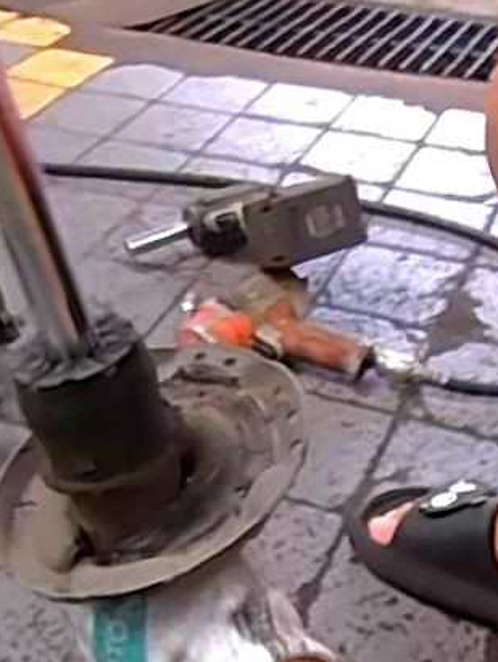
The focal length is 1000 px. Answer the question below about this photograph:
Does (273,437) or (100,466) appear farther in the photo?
(273,437)

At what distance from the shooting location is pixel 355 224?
1.105 m

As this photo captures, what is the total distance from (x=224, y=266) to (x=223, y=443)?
759 millimetres

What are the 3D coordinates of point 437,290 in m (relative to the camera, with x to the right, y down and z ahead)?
(0.227, -0.048, 1.197)

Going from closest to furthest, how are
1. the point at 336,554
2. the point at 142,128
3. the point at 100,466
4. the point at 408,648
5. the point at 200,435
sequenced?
the point at 100,466, the point at 200,435, the point at 408,648, the point at 336,554, the point at 142,128

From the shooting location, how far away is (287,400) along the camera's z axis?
21.00 inches

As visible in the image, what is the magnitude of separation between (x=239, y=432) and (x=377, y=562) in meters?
0.380

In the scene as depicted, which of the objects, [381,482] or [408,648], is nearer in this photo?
[408,648]

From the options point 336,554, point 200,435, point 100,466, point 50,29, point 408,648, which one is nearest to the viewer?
point 100,466

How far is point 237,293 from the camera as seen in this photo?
1083mm

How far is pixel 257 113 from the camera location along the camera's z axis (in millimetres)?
1649

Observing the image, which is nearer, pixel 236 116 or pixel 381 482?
pixel 381 482

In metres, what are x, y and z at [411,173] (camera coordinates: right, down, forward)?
(0.236, -0.229, 1.447)

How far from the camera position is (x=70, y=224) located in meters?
1.377

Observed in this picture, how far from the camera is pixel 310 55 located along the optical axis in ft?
6.376

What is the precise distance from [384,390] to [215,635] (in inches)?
24.13

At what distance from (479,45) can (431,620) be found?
1455 millimetres

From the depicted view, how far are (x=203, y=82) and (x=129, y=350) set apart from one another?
1417 millimetres

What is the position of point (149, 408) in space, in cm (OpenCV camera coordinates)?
(-4.6, 3.6, 46.2)

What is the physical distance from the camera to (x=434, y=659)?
0.780 m

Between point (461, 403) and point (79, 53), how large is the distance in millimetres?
1240

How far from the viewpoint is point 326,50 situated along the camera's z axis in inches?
76.85

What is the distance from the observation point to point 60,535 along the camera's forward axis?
492 millimetres
